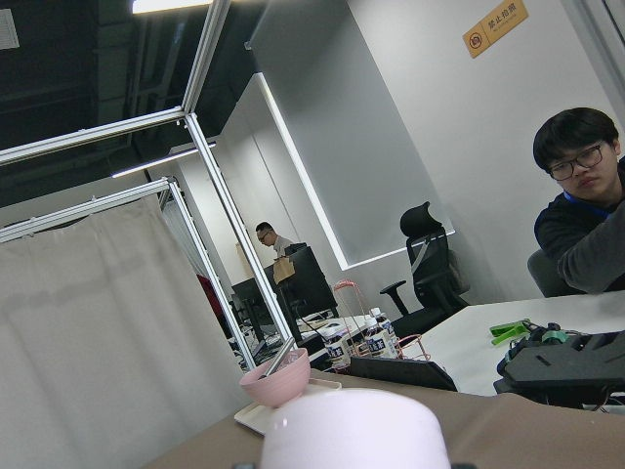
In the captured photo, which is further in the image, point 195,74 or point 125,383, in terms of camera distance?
point 125,383

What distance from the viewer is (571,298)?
1.288 metres

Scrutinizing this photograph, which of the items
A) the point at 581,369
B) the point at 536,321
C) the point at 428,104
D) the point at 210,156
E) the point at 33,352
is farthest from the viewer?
the point at 428,104

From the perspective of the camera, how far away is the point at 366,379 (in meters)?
1.080

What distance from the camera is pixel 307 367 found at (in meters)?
1.196

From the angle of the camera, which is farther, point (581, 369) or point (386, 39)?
point (386, 39)

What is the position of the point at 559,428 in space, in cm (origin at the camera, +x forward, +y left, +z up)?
(56.8, -31.0, -24.7)

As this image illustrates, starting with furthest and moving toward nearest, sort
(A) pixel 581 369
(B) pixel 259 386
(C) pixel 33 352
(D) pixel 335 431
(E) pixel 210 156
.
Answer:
(C) pixel 33 352 > (E) pixel 210 156 > (B) pixel 259 386 > (A) pixel 581 369 > (D) pixel 335 431

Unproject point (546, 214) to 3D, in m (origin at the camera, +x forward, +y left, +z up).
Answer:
(1.340, -0.691, 0.055)

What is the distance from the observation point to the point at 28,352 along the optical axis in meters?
1.651

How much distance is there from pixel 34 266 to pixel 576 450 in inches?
72.56

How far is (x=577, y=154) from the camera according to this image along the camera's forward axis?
47.07 inches

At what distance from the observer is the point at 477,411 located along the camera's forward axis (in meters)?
0.700

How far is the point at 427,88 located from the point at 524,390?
2707 millimetres

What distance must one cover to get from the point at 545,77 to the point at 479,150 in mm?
599

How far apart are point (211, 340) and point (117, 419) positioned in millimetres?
448

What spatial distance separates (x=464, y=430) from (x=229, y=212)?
97.3cm

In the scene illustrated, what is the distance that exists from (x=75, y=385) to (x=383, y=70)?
9.247ft

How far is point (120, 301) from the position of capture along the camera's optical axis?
6.015ft

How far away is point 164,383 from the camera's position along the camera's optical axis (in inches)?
71.23

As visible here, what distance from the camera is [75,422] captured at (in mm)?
1651

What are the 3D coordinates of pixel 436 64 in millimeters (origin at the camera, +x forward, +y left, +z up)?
(2945, -798, 1096)
